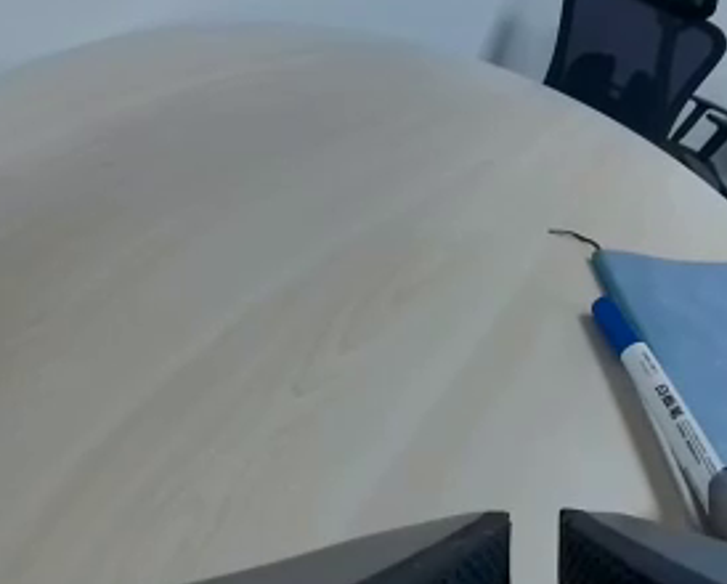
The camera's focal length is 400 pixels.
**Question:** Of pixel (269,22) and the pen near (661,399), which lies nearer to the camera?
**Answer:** It's the pen near (661,399).

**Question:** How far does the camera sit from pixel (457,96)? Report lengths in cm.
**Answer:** Roughly 46 centimetres.

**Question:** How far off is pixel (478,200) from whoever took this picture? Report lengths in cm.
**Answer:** Roughly 29 centimetres from the viewpoint.

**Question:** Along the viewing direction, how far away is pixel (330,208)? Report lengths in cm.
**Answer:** 26 centimetres.

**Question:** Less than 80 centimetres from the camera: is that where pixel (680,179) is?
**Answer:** yes

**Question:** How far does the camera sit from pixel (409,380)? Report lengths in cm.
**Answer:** 17 centimetres.

